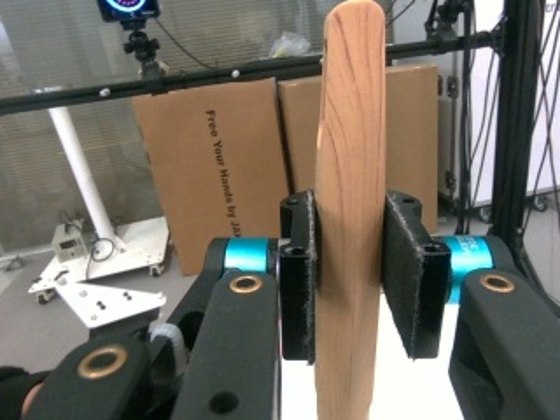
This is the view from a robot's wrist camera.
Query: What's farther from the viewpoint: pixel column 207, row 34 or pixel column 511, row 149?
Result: pixel column 207, row 34
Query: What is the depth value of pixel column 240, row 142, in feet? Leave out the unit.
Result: 6.0
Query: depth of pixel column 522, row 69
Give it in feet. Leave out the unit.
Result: 3.6
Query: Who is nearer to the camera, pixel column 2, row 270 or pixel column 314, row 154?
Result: pixel column 314, row 154
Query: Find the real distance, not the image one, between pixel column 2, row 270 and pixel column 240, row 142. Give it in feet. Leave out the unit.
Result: 5.8
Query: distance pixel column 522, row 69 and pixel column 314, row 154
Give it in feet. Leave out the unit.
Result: 3.0
